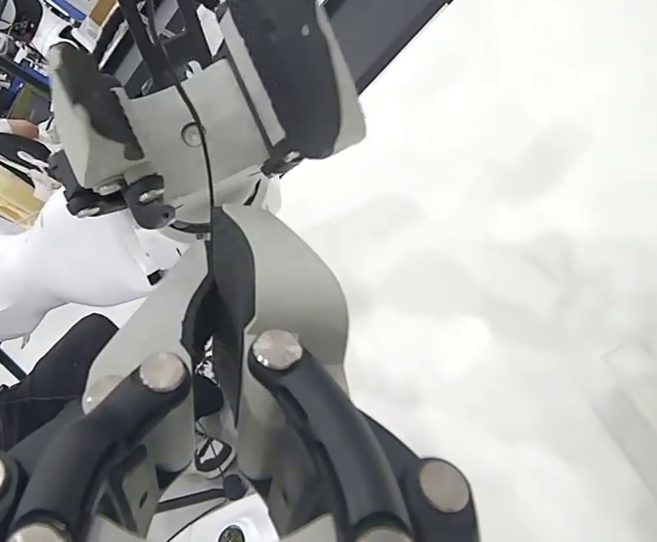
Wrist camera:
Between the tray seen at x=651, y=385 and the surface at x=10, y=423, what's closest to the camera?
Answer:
tray seen at x=651, y=385
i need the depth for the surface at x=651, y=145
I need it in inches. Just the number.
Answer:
12.4
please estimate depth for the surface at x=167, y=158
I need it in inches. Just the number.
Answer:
5.9
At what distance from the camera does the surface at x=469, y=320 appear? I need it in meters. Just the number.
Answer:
0.356
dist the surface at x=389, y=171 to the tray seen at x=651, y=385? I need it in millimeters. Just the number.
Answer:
256
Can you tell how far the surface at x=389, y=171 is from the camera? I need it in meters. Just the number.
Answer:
0.456
